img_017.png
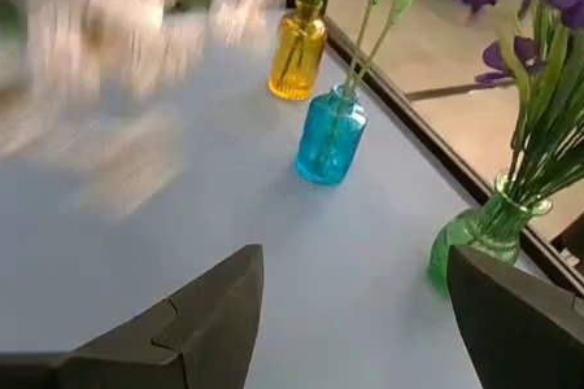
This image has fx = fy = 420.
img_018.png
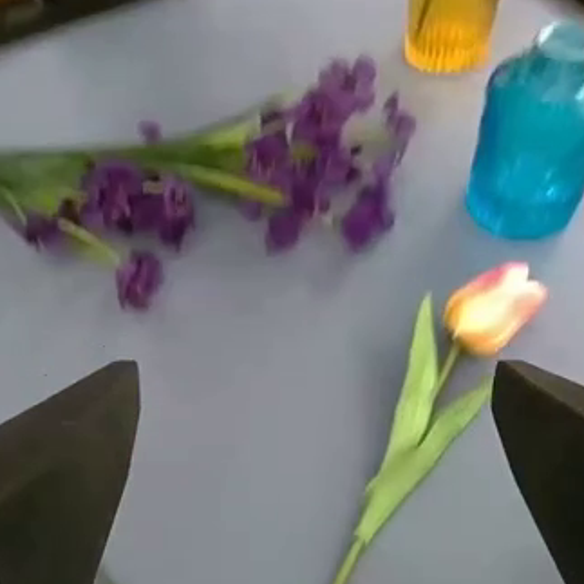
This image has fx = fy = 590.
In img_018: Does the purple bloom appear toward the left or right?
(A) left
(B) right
A
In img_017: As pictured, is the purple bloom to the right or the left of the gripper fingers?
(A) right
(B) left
A
